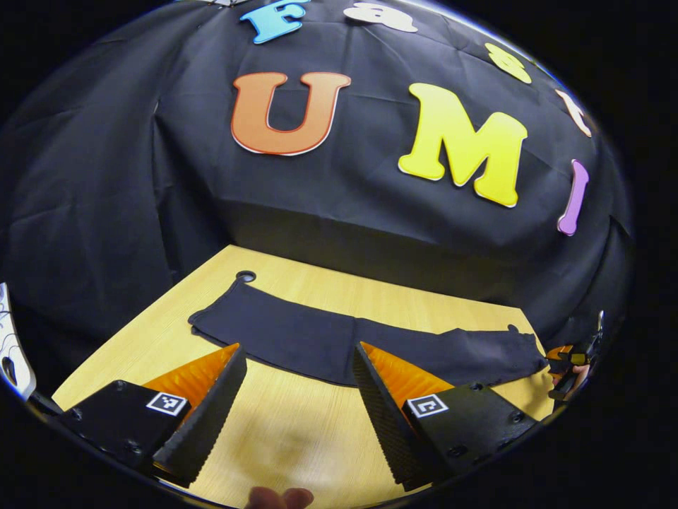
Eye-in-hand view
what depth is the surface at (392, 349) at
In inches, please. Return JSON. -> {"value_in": 16.5}
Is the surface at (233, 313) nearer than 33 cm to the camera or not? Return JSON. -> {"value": false}
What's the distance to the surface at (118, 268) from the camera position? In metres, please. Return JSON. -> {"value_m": 0.468}
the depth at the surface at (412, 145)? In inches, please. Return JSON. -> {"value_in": 18.0}
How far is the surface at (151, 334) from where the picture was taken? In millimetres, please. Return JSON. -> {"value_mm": 295}
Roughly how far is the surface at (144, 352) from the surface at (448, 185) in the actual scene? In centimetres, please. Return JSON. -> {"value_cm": 77.5}
